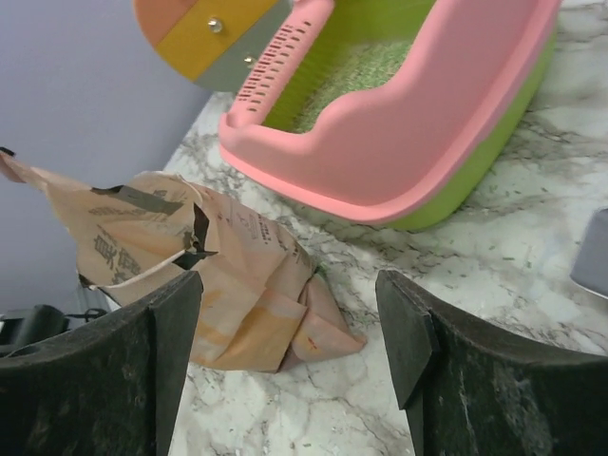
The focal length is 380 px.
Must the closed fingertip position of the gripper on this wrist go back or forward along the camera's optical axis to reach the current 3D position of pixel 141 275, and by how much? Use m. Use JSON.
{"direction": "forward", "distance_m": 0.075}

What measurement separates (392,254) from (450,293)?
6.8 centimetres

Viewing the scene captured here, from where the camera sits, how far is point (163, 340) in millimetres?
107

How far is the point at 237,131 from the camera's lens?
1.178ft

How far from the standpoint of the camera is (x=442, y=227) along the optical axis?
0.33m

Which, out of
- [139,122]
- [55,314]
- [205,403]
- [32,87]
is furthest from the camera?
[139,122]

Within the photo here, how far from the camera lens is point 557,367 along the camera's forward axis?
4.8cm

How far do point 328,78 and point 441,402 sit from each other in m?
0.53

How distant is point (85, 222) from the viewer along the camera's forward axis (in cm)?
24.0

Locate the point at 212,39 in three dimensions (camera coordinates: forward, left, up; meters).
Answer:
(0.597, 0.150, 0.306)

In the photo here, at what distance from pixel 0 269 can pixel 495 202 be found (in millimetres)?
911

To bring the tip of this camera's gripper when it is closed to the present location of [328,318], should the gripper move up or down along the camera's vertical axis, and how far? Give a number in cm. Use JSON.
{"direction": "down", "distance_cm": 6.2}

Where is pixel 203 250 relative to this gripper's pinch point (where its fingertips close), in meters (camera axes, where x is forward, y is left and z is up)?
(0.087, 0.058, 0.005)

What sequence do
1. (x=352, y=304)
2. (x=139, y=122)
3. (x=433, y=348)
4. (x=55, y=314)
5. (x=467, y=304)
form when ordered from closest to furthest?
1. (x=433, y=348)
2. (x=467, y=304)
3. (x=352, y=304)
4. (x=55, y=314)
5. (x=139, y=122)

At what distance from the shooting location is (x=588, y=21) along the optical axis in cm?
32.8

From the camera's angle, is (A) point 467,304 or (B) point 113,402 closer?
(B) point 113,402

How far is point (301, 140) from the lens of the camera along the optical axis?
0.883 ft

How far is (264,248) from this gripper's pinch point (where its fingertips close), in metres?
0.16

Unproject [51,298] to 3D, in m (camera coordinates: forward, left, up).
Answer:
(0.832, 0.571, -0.155)

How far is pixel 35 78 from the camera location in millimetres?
689

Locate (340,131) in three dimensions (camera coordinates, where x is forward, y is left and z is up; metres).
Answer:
(0.238, -0.022, 0.062)

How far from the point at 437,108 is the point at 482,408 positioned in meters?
0.21

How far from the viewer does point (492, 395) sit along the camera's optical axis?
63 millimetres

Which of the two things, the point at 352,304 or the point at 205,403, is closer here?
the point at 352,304

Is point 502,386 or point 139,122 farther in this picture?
point 139,122

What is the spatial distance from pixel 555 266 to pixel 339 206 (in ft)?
0.53

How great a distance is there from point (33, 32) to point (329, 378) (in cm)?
78.1
